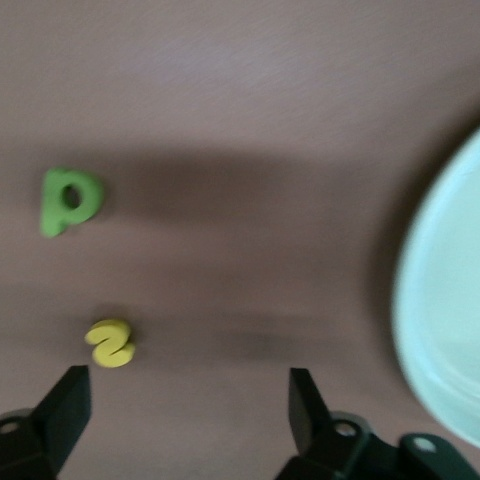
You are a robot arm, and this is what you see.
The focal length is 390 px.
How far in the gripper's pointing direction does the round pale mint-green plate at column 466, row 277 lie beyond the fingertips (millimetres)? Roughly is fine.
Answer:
28
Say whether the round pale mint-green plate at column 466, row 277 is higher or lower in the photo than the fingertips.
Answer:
higher
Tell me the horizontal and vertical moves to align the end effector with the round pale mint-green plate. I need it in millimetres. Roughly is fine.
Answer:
right by 133, up by 39
